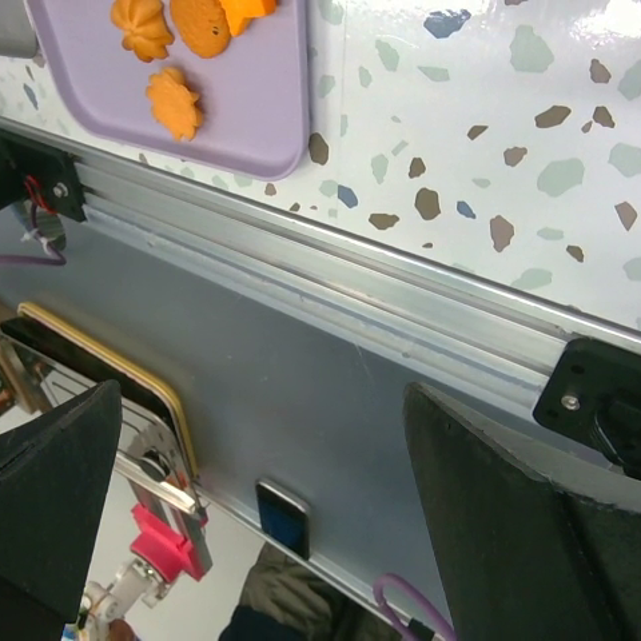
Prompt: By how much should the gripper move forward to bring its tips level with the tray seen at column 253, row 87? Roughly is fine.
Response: It's 21 centimetres.

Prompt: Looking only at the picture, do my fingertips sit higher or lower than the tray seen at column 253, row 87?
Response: In the picture, the fingertips appear lower than the tray seen at column 253, row 87.

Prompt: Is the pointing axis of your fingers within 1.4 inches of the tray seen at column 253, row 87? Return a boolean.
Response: true

